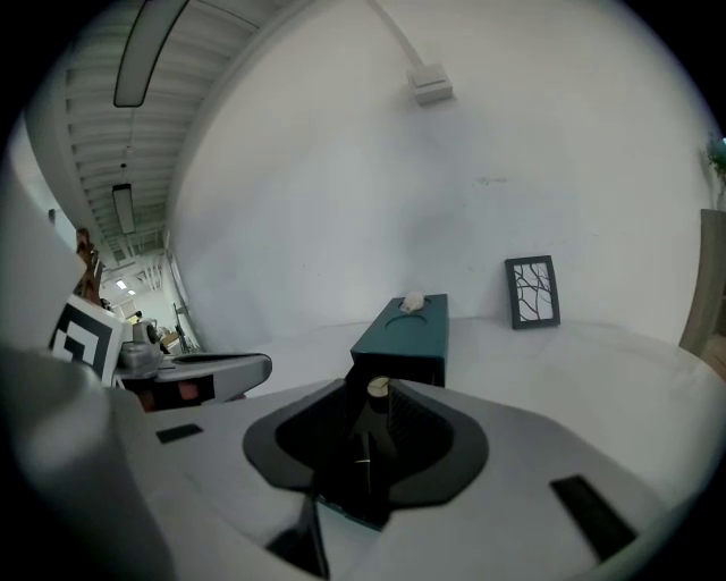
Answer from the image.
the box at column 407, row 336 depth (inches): 10.9
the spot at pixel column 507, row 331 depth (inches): 11.9
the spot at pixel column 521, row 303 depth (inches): 11.5
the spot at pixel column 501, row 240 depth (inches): 12.1
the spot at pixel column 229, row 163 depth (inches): 23.2
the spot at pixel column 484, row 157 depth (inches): 10.3
